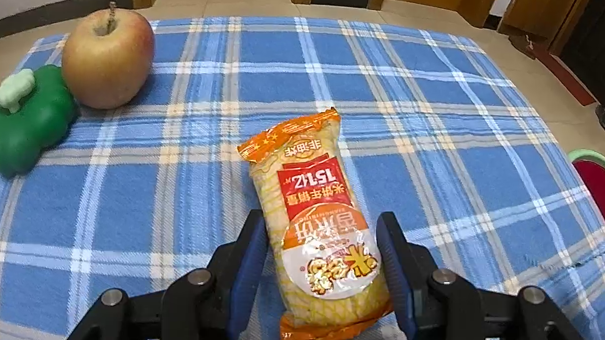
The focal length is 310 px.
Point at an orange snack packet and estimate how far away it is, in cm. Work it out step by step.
Location: (316, 224)
Opposite edges: (269, 241), (365, 220)
Size in the image = √((365 − 269)² + (241 − 220)²) = 98 px
Actual size ≈ 3.6 cm
Depth = focal length × actual size / size in the image = 310 × 3.6 / 98 = 11.4 cm
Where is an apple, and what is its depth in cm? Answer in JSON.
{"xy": [106, 60], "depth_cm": 14.6}
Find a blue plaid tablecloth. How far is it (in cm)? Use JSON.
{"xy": [429, 119], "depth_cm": 23.1}
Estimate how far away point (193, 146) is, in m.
0.172
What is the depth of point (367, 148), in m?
0.198
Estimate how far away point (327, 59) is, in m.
0.260
